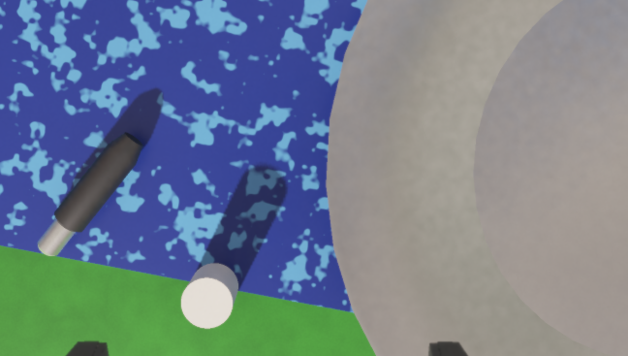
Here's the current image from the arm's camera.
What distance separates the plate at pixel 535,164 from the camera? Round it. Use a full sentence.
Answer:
The distance between the lens and the plate at pixel 535,164 is 9 inches.
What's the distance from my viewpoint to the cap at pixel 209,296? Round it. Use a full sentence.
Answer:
Judging by eye, the cap at pixel 209,296 is 9 inches from the camera.
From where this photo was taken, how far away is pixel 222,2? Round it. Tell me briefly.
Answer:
The z-distance from the camera to pixel 222,2 is 9 inches.
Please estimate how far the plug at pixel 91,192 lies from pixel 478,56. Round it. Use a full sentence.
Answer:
As the crow flies, the plug at pixel 91,192 to pixel 478,56 is 6 inches.
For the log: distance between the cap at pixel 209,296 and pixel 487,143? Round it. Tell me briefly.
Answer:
Straight-line distance, the cap at pixel 209,296 to pixel 487,143: 4 inches.
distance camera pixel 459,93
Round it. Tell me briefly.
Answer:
Pixel 459,93 has a depth from the camera of 9 inches.
